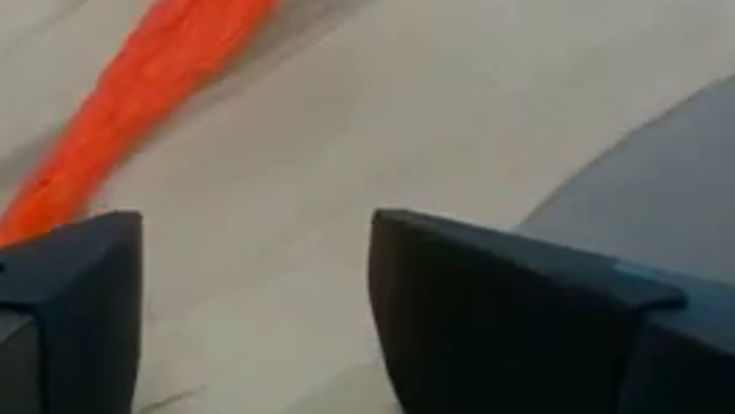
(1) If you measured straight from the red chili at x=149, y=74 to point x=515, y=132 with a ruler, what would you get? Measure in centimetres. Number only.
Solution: 10.8
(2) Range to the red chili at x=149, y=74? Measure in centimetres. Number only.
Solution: 24.0
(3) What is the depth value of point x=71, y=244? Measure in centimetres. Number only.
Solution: 8.5
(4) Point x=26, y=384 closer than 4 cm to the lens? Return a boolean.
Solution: False
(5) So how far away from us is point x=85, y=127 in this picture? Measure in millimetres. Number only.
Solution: 244
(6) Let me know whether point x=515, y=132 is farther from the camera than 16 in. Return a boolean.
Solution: False
